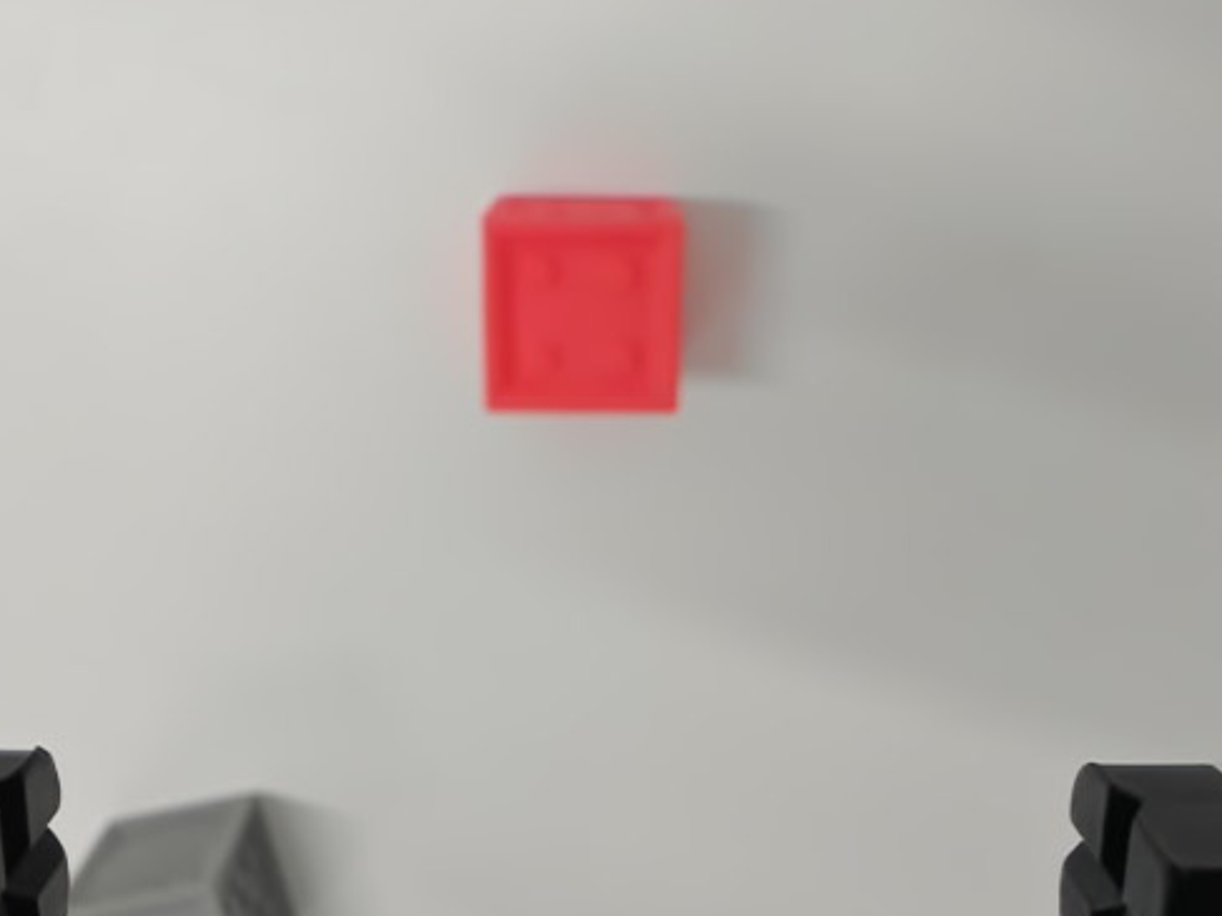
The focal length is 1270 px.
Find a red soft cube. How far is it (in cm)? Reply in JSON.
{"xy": [583, 269], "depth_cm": 34.3}
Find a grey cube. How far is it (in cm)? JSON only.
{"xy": [181, 914], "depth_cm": 39.7}
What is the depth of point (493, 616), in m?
0.424
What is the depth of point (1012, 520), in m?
0.413
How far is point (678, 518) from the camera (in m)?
0.414
